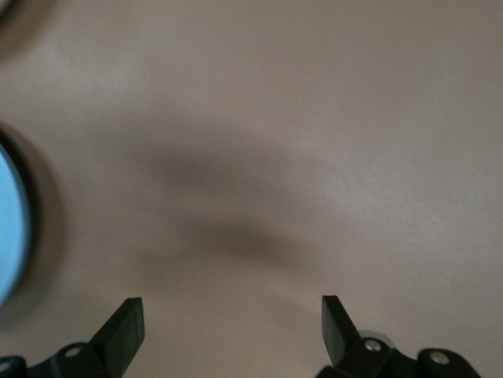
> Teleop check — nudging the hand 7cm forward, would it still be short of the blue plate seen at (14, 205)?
yes
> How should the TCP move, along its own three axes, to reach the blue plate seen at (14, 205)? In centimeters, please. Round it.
left by 19cm, up by 4cm, forward by 9cm
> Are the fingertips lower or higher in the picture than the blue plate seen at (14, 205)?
lower
